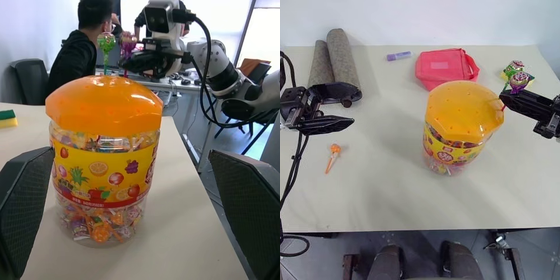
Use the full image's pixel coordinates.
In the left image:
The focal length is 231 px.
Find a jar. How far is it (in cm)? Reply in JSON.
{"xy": [104, 175], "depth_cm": 25.0}
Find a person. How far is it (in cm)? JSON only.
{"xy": [76, 52], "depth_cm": 106.6}
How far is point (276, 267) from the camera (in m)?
0.062
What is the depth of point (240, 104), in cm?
44.5
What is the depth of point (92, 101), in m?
0.230
